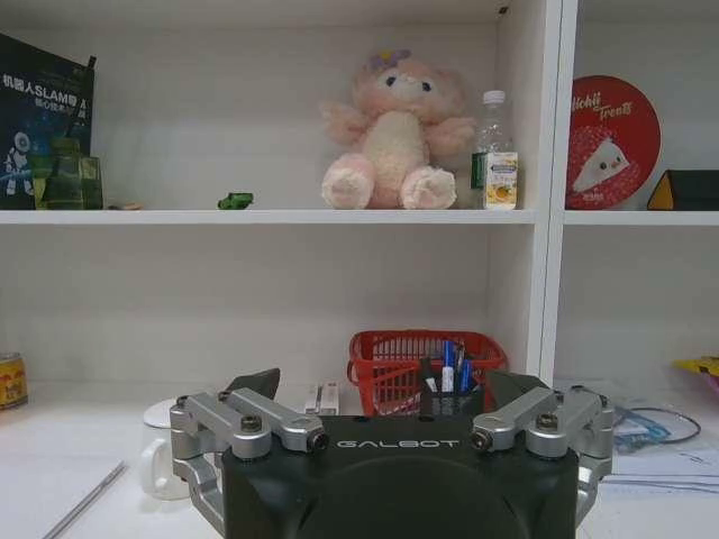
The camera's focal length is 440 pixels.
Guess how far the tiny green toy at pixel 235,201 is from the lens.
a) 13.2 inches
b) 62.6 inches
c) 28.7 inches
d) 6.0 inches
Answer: c
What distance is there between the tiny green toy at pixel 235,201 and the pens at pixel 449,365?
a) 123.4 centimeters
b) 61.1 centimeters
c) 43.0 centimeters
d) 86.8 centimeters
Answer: c
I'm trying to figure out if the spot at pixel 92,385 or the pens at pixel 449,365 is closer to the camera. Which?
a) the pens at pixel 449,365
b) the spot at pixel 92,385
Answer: a
